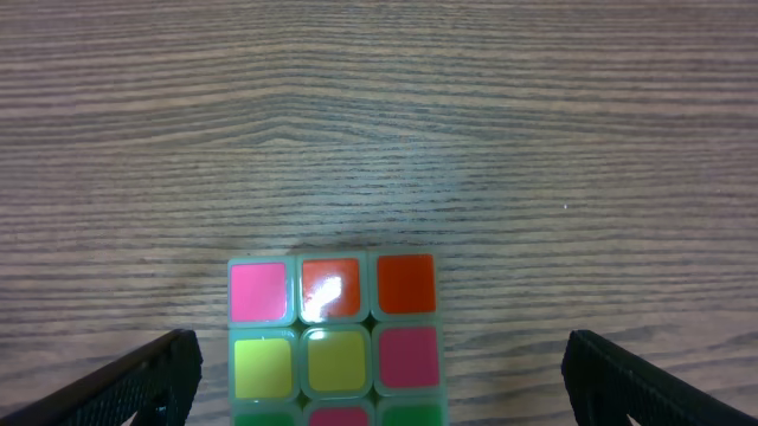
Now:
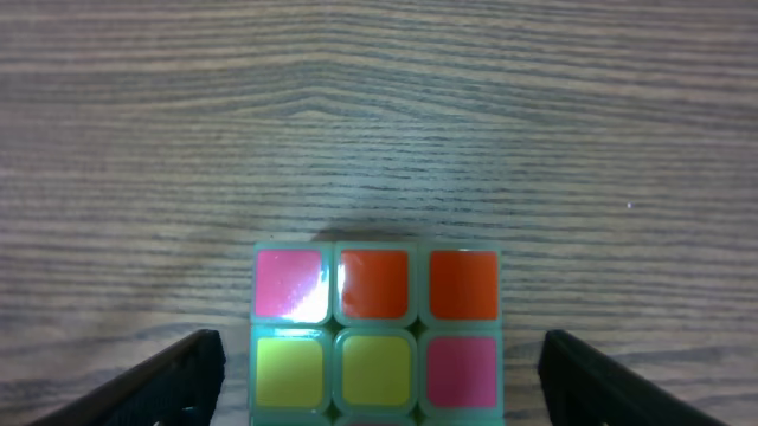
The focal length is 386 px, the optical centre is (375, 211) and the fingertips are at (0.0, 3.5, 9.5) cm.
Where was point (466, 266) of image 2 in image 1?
[406, 268]
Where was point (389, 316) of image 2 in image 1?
[345, 314]
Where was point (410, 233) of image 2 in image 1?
[373, 243]
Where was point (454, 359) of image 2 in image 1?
[402, 347]
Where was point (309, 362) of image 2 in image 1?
[279, 358]
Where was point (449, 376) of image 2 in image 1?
[398, 362]
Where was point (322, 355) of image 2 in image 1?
[290, 351]
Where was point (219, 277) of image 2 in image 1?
[202, 294]
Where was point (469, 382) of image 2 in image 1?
[415, 366]
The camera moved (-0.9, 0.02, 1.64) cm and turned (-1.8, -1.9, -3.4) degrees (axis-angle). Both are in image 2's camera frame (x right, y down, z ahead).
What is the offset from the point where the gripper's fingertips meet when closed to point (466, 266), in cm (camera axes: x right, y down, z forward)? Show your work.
Match in image 1: (406, 268)
Lens distortion: small
With the camera's turn undone = (406, 268) rotated by (1.8, 1.9, 3.4) degrees = (416, 258)
Disparity in x = 416 − 466 = -50 px
Pixels from centre = 416 − 375 = 41 px
Depth = (focal length × move right − pixels from centre × move ahead) / disparity = (386 × (-0.9) − 41 × 1.64) / (-50) = (-347.4 − 67.24) / (-50) = -414.64 / (-50) = 8.3 cm
Right of the camera = (x − centre x) × depth / focal length = (466 − 375) × 8.3 / 386 = 2.0 cm
Down from the camera = (y − centre y) × depth / focal length = (266 − 211) × 8.3 / 386 = 1.2 cm
From the fingertips = (right, down, depth) − fingertips = (2.0, 1.2, 8.3) − (0.0, 3.5, 9.5) = (2.0, -2.3, -1.2) cm
Between the fingers? no
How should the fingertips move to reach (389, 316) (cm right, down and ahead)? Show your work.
Match in image 1: (345, 314)
Lens distortion: small
With the camera's turn undone = (345, 314) rotated by (1.8, 1.9, 3.4) degrees = (352, 299)
Disparity in x = 352 − 389 = -37 px
Pixels from centre = 352 − 375 = -23 px
Depth = (focal length × move right − pixels from centre × move ahead) / disparity = (386 × (-0.9) − (-23) × 1.64) / (-37) = (-347.4 − (-37.72)) / (-37) = -309.68 / (-37) = 8.4 cm
Right of the camera = (x − centre x) × depth / focal length = (389 − 375) × 8.4 / 386 = 0.3 cm
Down from the camera = (y − centre y) × depth / focal length = (316 − 211) × 8.4 / 386 = 2.3 cm
From the fingertips = (right, down, depth) − fingertips = (0.3, 2.3, 8.4) − (0.0, 3.5, 9.5) = (0.3, -1.2, -1.1) cm
Between the fingers? maybe
